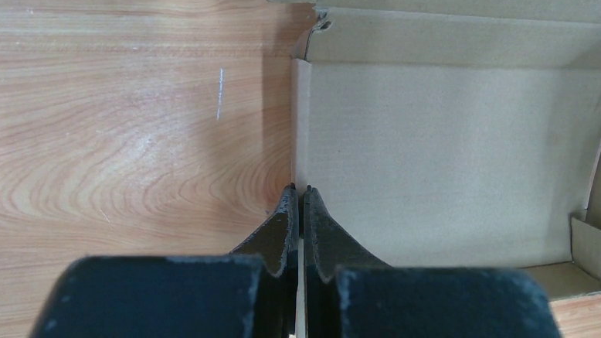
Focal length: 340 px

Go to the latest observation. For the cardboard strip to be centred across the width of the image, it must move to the left.
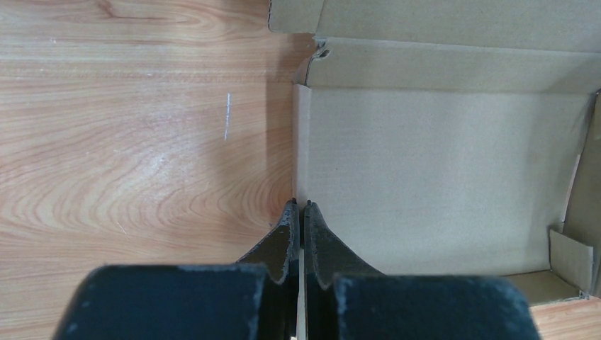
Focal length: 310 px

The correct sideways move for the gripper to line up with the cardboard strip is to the right.
